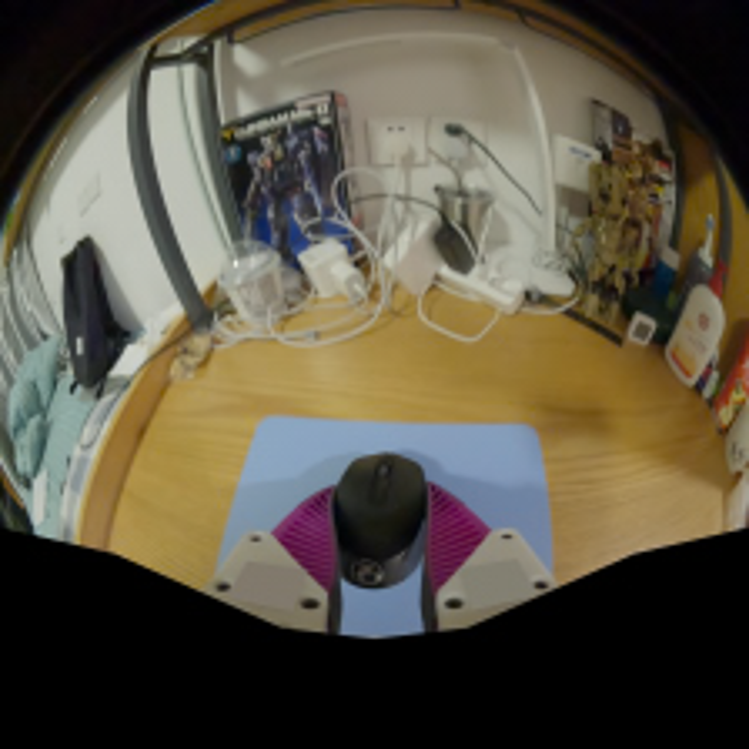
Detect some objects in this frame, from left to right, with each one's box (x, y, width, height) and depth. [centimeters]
blue mouse pad: [217, 418, 335, 221], 21.7 cm
clear plastic container: [217, 241, 71, 87], 33.8 cm
robot model kit box: [221, 90, 140, 178], 32.1 cm
white power adapter: [298, 237, 70, 67], 38.6 cm
white power adapter: [385, 217, 60, 81], 34.6 cm
metal cup: [435, 184, 60, 63], 33.4 cm
white power strip: [438, 264, 87, 50], 32.7 cm

